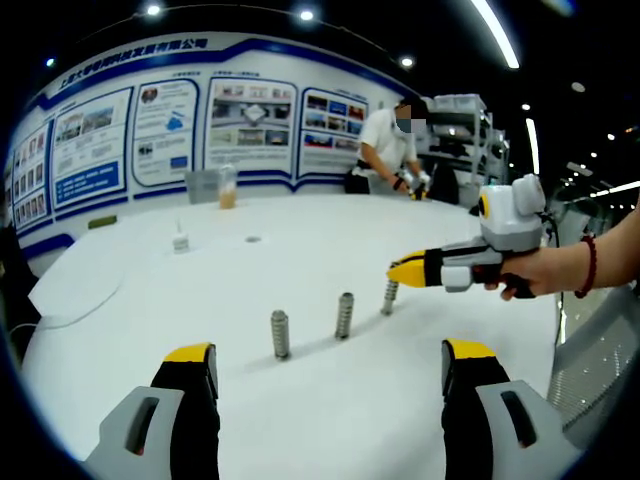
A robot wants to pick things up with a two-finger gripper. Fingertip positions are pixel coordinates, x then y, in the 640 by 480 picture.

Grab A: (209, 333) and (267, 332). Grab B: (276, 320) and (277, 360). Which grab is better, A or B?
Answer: B

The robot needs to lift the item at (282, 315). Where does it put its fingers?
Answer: [[250, 342], [312, 336]]

